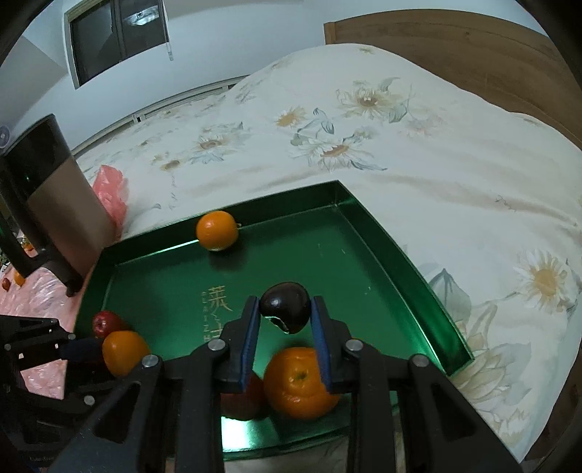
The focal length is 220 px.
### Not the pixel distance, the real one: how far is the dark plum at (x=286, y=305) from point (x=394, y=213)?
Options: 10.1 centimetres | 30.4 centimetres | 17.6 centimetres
17.6 centimetres

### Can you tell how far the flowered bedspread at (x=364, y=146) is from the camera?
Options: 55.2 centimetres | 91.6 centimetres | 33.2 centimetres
33.2 centimetres

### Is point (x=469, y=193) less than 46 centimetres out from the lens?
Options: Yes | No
Yes

